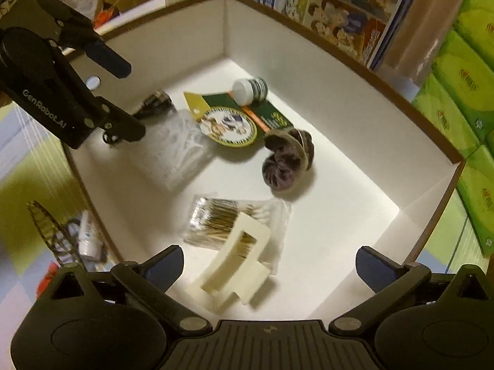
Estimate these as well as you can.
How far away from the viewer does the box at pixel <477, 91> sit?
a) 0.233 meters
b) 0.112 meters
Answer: a
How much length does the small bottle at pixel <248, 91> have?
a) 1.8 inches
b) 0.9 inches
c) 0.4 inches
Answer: a
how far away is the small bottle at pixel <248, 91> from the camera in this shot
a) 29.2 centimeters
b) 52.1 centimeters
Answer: a
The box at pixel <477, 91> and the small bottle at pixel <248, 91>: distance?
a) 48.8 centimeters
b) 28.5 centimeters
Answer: b
